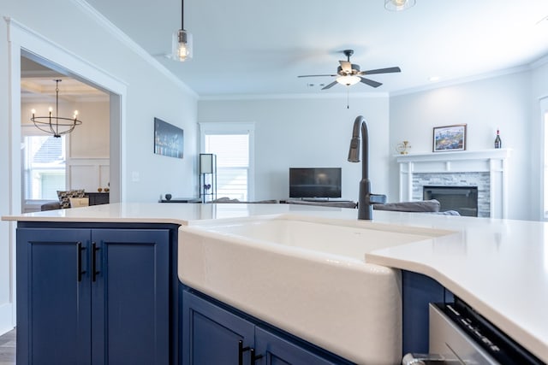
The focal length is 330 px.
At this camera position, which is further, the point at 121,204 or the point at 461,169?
the point at 461,169

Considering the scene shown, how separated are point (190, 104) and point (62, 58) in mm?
3410

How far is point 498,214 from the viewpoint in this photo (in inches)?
204

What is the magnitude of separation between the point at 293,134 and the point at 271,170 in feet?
2.73

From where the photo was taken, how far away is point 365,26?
361 cm

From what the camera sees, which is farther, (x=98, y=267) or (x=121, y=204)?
(x=121, y=204)

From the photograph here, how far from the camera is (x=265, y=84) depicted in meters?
5.77

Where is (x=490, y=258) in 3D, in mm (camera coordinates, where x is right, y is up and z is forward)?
(418, -147, 628)

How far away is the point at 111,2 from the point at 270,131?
3.80 m

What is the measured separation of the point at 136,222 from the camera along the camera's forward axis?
56.6 inches

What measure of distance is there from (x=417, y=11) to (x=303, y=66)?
187cm

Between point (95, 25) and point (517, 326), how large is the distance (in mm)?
3968

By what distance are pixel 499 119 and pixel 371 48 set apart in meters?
2.64

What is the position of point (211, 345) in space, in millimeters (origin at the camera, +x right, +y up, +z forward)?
(-194, -511, 1017)

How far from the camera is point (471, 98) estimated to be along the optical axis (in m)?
5.42

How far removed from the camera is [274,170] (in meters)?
6.50

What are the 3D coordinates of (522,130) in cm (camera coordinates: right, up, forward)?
(380, 80, 496)

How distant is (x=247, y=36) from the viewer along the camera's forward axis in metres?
3.85

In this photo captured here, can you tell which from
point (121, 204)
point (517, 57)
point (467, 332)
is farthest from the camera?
point (517, 57)

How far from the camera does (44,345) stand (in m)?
1.45

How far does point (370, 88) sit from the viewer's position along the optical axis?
6.02 meters

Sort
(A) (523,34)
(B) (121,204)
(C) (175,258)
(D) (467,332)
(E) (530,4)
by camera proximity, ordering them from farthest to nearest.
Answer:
(A) (523,34)
(E) (530,4)
(B) (121,204)
(C) (175,258)
(D) (467,332)

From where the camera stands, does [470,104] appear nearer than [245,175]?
Yes
